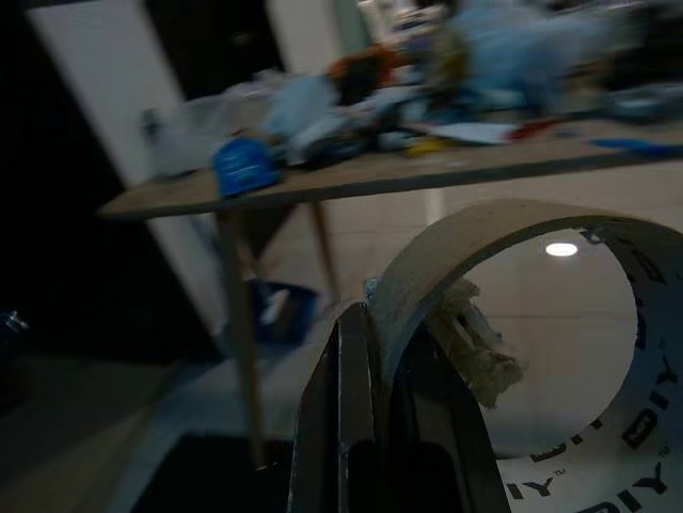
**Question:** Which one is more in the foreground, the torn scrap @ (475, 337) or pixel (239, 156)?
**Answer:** torn scrap @ (475, 337)

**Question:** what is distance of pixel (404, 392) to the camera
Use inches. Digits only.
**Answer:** 3

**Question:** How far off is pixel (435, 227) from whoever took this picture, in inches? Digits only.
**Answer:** 4

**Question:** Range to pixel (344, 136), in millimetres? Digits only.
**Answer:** 591

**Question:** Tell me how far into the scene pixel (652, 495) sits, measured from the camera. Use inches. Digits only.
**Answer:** 4

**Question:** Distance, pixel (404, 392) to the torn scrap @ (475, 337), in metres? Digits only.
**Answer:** 0.05

